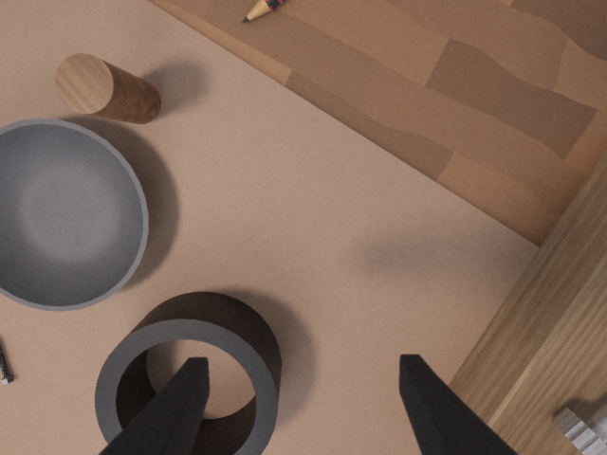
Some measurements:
Prompt: In this picture, how far from the camera is the cylinder at column 105, row 90 (millimetres)?
Response: 196

Prompt: Between the spot at pixel column 33, row 120 and the bolt at column 5, row 370, which is at greater depth?
Response: bolt at column 5, row 370

Prompt: Where along the depth axis is the spot at pixel column 518, row 0, counting from the camera (millimetres)?
Response: 257

Prompt: the bowl at column 66, row 216 further than 200 millimeters from cam
Response: yes

